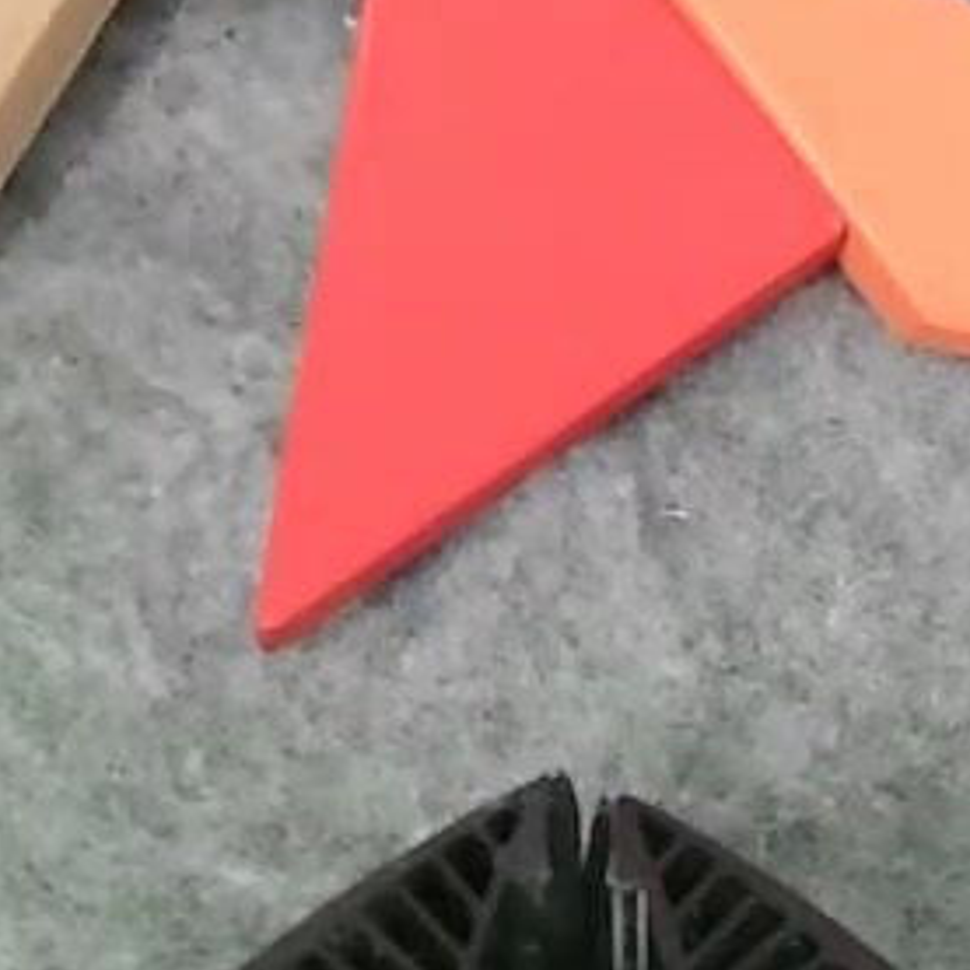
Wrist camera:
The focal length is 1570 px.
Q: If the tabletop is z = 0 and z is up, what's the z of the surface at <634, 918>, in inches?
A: 1.1 in
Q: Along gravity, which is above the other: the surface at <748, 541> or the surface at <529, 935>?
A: The surface at <529, 935>
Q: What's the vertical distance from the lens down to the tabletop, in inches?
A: 5.9 in
